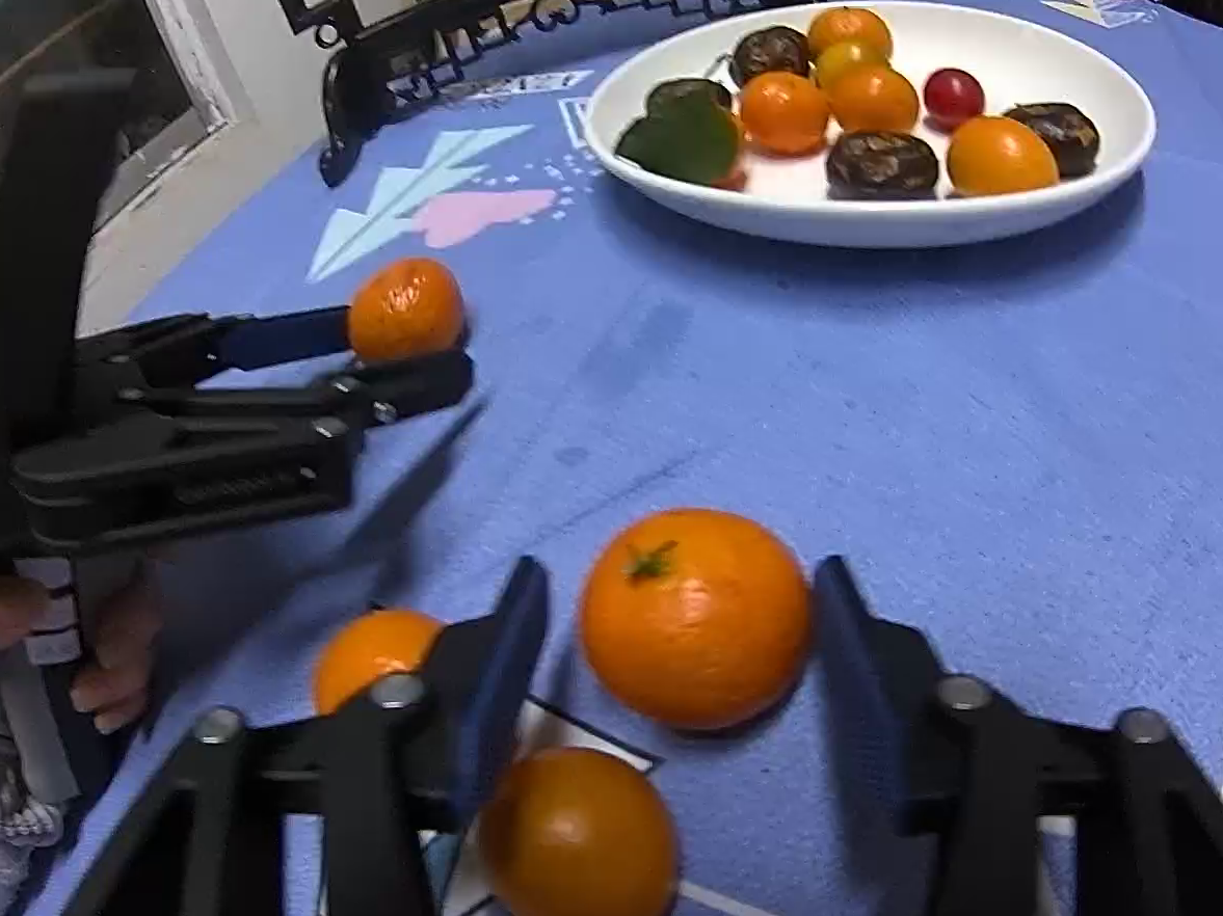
The plate near (1027, 62) should sit in the middle of the final image. Adding canvas is not allowed, only trimming: which side, right or left?
A. right B. left
B

With two side-by-side cameras at this spot, which would have the bigger pixel offset between views: the red tomato near (951, 90) or the smooth orange near (697, 601)?
A. the smooth orange B. the red tomato
A

If paper is unrolled rightward across the image from beyond both, which of the smooth orange near (697, 601) or the red tomato near (951, 90) vanishes under it second?
A. the red tomato B. the smooth orange
A

Does the smooth orange near (697, 601) fall short of being as close to the camera as the red tomato near (951, 90)?
A. yes B. no
B

Sweeping the gripper from the image's left edge toward its right edge, which object does it meet first, the smooth orange near (697, 601) or the red tomato near (951, 90)?
A. the smooth orange B. the red tomato
A

